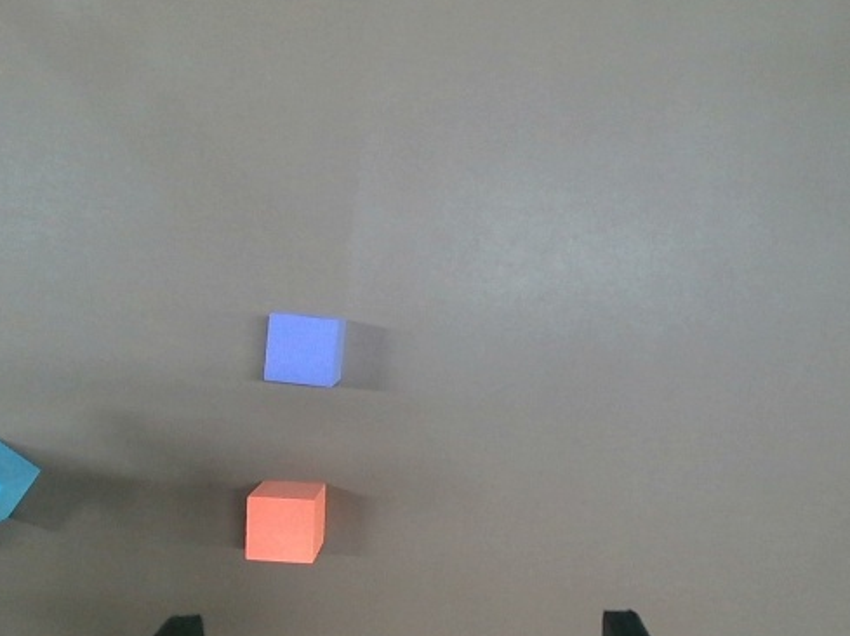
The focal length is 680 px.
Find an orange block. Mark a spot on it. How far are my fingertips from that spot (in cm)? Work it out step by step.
Where the fingertips would meet: pixel (405, 624), depth ~ 16.4 cm
Orange block: pixel (284, 508), depth ~ 61.4 cm
Ahead = object depth - fingertip depth = 61.4 - 16.4 = 45.0 cm
Right of the fingertips ~ -14.0 cm
Down from the fingertips ~ 5.8 cm
Distance = sqrt(ahead**2 + right**2 + down**2) = sqrt(45.0**2 + (-14.0)**2 + 5.8**2) = 47.5 cm
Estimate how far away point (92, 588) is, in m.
0.68
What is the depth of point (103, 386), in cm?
65.8
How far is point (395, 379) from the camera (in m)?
0.66
